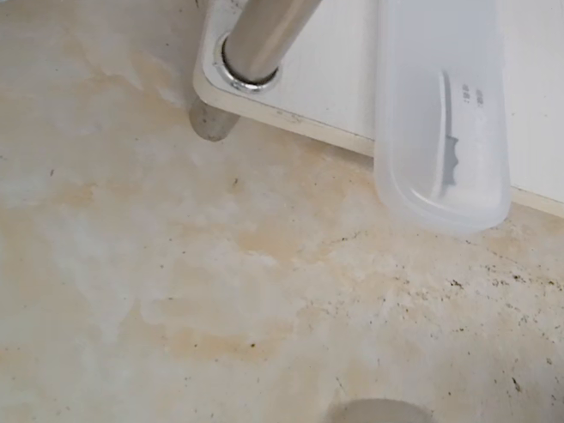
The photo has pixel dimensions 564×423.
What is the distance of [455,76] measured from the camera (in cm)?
29.0

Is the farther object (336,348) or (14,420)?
(336,348)

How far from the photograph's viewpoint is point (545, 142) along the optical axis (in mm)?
328

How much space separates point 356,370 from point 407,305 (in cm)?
4.8

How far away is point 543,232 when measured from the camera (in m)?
0.395

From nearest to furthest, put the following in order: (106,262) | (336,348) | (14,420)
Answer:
1. (14,420)
2. (106,262)
3. (336,348)

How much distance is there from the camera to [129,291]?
0.939 feet

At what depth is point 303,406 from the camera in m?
0.302

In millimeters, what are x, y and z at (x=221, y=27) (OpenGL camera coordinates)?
(-26, 78, -263)

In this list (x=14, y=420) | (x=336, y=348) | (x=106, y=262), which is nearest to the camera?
(x=14, y=420)

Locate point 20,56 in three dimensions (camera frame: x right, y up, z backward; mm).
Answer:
(-123, 71, -293)

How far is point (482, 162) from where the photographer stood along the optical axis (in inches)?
11.10

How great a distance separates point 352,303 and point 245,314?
0.204ft

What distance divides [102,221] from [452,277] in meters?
0.205

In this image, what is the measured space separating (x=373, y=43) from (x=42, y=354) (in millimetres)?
204

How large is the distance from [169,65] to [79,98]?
0.049 m

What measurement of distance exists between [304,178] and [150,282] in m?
0.100

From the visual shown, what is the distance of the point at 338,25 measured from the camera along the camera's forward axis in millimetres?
290

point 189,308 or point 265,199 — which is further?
point 265,199

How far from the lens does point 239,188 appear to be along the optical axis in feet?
1.044

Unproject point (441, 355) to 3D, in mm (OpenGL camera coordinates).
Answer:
(96, -79, -339)

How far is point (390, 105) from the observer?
10.89 inches

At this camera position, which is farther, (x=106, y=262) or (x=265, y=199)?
(x=265, y=199)
